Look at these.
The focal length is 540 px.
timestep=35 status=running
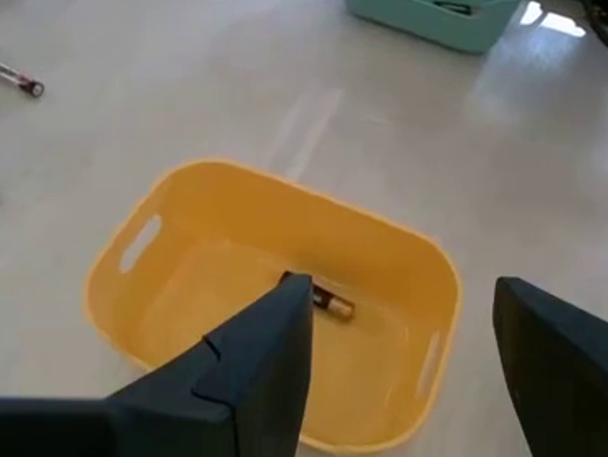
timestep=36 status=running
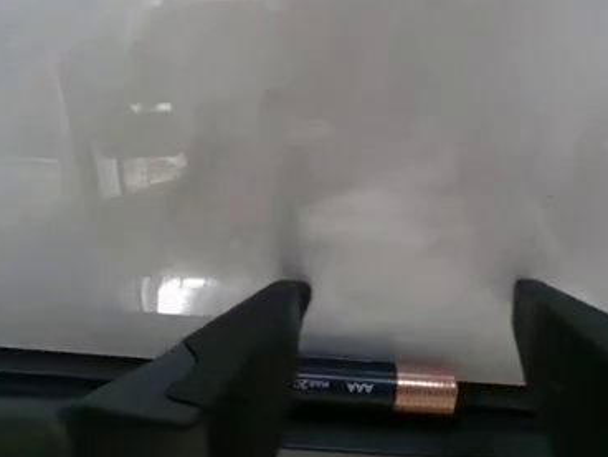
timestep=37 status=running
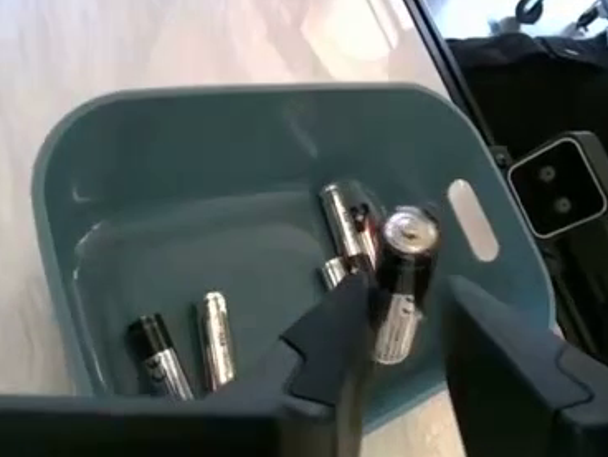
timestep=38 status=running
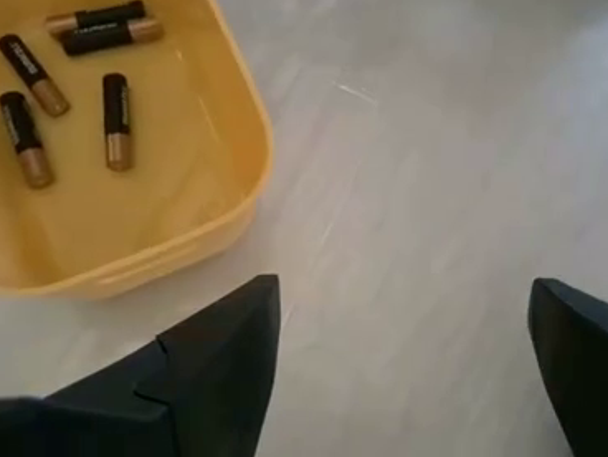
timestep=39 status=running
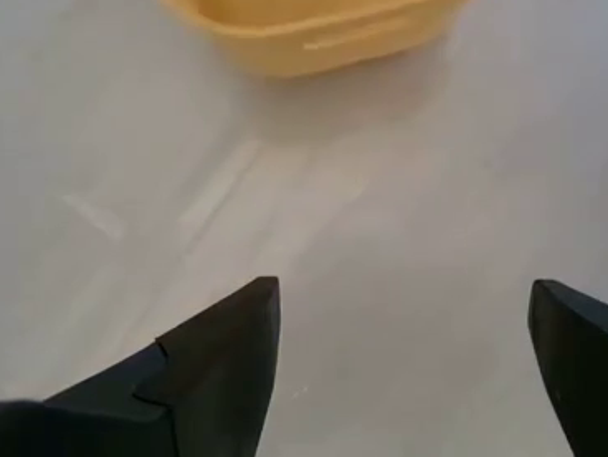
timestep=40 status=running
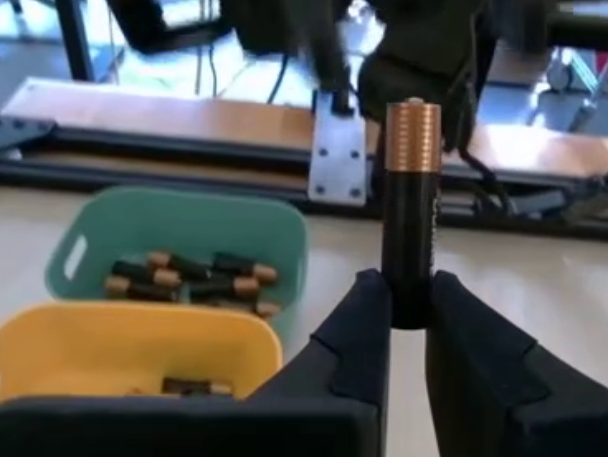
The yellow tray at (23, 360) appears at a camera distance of 31.5 cm.
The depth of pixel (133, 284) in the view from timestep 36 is 11.5 cm.
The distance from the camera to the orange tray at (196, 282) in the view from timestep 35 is 29.8 cm.
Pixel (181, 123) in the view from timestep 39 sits 19.3 cm from the camera.
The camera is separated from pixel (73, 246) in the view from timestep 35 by 31.1 cm.
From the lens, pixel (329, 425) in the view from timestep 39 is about 18.4 cm away.
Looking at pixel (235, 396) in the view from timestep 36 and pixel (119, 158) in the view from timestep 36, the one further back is pixel (119, 158) in the view from timestep 36.
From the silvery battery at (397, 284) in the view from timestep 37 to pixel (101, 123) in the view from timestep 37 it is 8.3 cm.
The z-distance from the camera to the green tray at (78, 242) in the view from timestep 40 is 36.7 cm.
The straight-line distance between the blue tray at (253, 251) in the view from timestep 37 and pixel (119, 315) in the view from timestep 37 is 5.2 cm.
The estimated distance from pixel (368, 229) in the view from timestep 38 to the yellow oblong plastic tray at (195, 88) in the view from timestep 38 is 10.0 cm.
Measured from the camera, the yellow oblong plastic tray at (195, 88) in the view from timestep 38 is 24.4 cm away.
